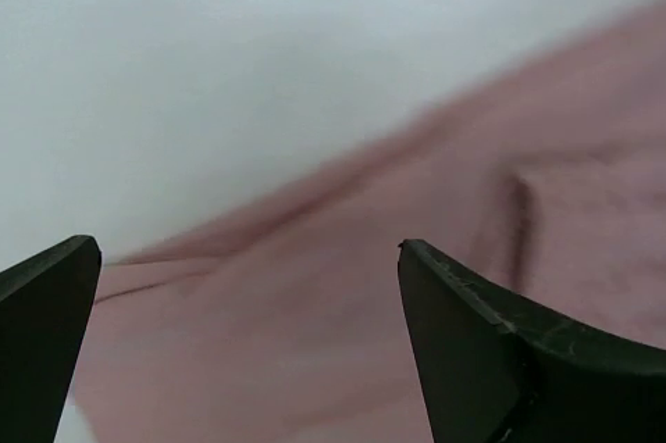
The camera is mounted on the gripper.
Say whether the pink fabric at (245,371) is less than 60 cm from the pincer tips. yes
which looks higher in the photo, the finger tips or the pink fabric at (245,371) the finger tips
